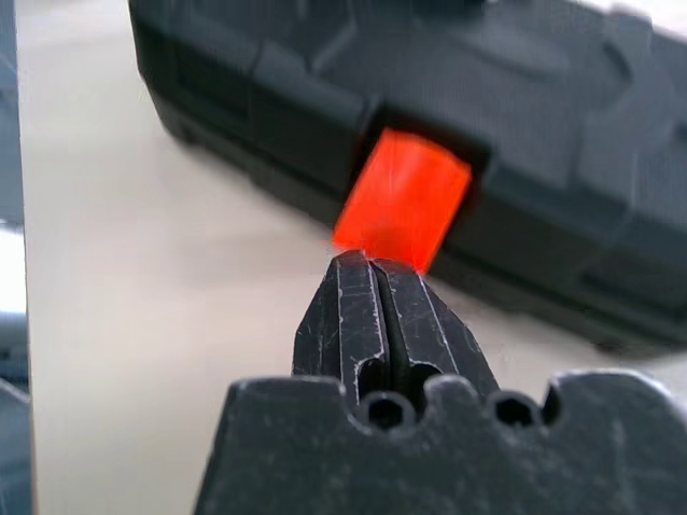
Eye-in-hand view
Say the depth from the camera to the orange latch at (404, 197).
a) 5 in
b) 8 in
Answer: a
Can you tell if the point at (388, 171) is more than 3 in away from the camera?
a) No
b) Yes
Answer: b
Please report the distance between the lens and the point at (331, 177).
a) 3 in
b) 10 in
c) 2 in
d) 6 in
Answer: d
